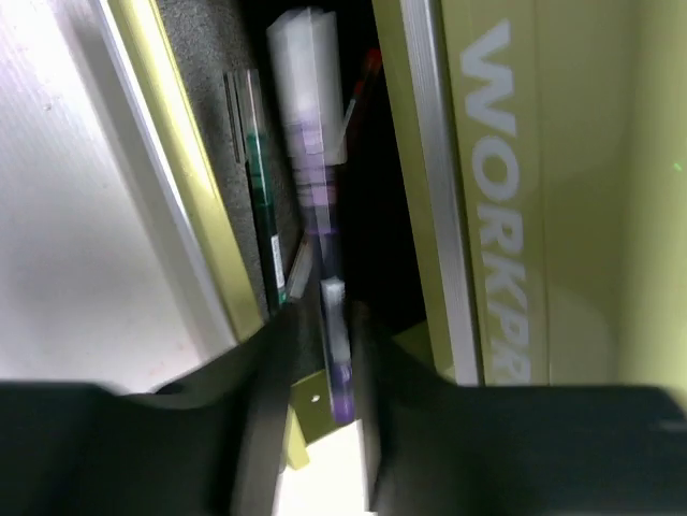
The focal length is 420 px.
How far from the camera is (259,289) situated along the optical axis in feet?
0.871

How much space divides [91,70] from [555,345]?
0.226 m

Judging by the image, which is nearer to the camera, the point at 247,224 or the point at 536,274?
the point at 536,274

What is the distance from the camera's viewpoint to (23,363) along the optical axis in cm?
21.8

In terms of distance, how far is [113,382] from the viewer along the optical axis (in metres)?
0.241

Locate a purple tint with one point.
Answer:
(310, 139)

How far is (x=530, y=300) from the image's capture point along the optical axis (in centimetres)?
12.2

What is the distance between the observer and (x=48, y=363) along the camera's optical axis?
0.732 feet

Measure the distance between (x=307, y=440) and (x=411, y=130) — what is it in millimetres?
175

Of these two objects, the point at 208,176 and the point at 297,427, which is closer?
the point at 208,176

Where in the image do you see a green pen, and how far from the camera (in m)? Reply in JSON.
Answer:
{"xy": [257, 204], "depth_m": 0.230}

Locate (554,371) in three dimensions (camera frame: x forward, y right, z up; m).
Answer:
(0.125, 0.063, -0.032)

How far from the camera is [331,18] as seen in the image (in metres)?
0.215

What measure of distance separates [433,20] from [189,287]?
19.2 cm

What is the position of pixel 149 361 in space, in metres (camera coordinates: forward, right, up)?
(0.247, -0.115, -0.058)

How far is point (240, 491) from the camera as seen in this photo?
71 mm

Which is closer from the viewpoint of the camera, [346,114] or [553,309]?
[553,309]

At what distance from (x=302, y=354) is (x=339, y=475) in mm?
139

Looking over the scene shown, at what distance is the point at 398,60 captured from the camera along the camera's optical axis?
15.1 cm
